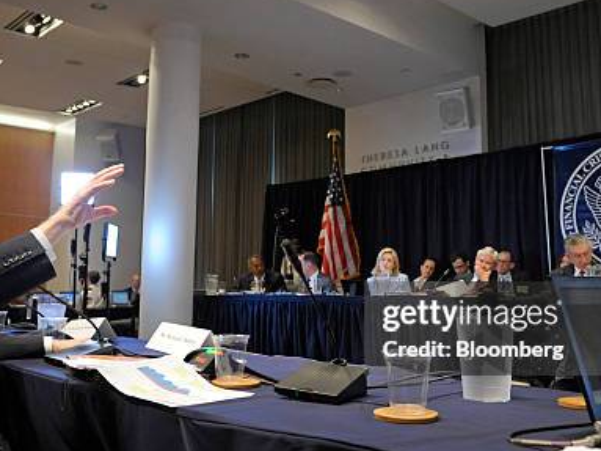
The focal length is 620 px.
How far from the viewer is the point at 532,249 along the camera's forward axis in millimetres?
6051

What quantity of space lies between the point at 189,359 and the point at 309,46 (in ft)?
15.1

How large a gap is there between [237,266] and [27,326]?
6.34 meters

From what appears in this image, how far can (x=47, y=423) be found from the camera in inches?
60.3

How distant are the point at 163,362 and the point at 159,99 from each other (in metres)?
3.97

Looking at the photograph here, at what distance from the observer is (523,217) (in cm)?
618

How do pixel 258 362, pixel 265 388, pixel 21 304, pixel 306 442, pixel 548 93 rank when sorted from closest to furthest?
pixel 306 442 → pixel 265 388 → pixel 258 362 → pixel 21 304 → pixel 548 93

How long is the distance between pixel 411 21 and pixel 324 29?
1.04m

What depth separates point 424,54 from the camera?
6005 mm

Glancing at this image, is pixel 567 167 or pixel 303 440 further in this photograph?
pixel 567 167

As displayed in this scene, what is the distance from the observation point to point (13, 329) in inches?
101

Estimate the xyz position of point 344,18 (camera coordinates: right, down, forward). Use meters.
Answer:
(0.37, -1.77, 5.26)

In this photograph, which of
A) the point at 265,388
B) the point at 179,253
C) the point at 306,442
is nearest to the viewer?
the point at 306,442

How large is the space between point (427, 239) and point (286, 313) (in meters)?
2.55

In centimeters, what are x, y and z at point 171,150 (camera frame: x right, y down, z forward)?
(-108, -63, 510)

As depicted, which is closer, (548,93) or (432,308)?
(432,308)

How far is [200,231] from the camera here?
983 cm

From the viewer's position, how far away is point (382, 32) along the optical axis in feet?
18.3

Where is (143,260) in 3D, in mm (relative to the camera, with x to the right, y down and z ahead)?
(-1336, 293, 5186)

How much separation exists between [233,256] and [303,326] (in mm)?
4436

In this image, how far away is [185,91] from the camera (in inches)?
203

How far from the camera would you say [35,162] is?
10.5m
